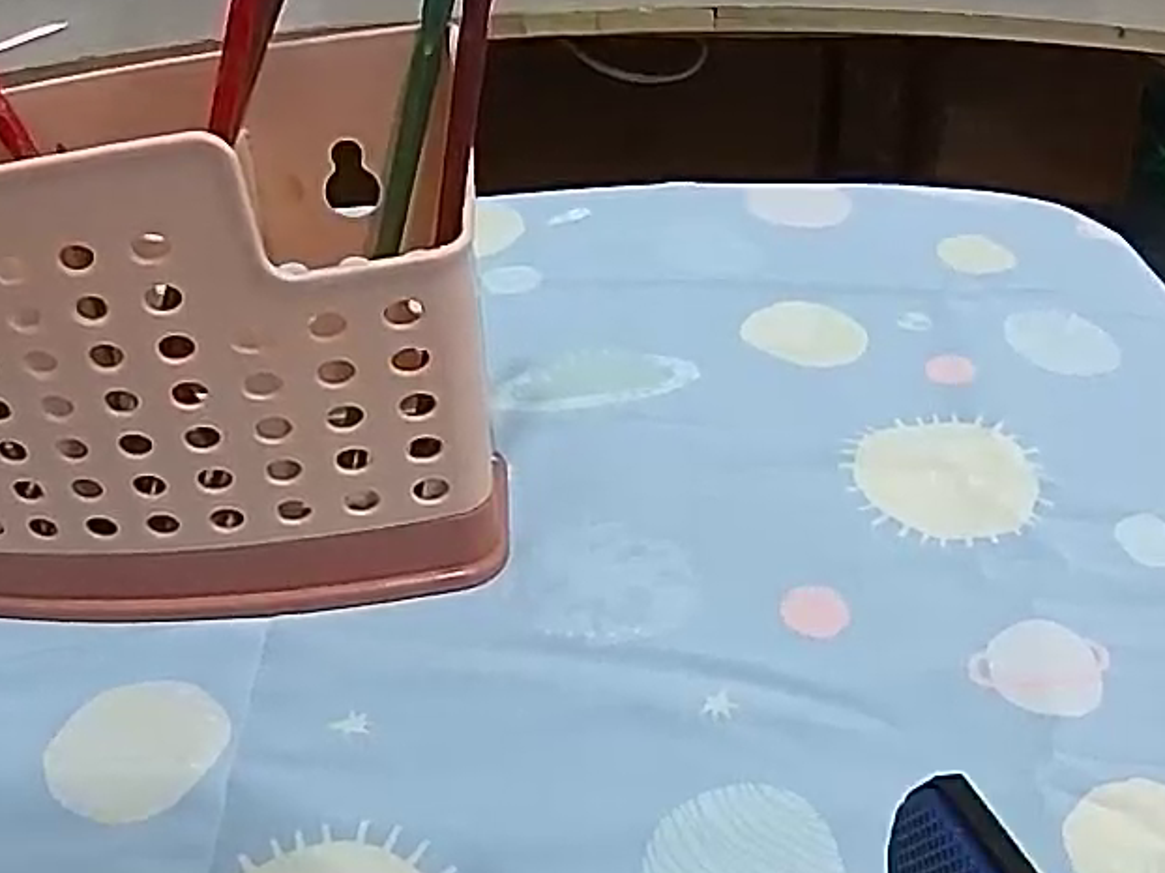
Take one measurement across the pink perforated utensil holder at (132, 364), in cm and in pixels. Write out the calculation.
Actual size ≈ 16.0 cm
Opposite edges: (95, 67), (176, 614)
Apparent size = sqrt((176 - 95)^2 + (614 - 67)^2) = 553 px
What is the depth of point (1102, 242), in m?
0.46
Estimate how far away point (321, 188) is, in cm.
32.0
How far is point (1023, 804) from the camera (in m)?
0.25
